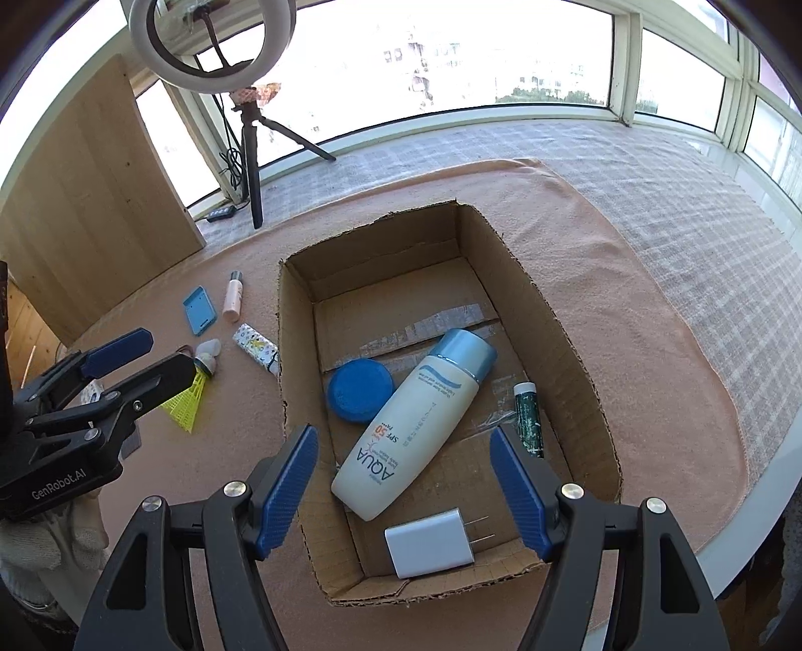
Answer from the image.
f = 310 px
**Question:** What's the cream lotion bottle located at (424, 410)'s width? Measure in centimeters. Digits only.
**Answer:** 4.4

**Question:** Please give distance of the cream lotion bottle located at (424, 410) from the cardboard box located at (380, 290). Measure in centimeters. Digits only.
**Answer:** 13.1

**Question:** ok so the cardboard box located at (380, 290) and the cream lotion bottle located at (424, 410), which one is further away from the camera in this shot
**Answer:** cardboard box

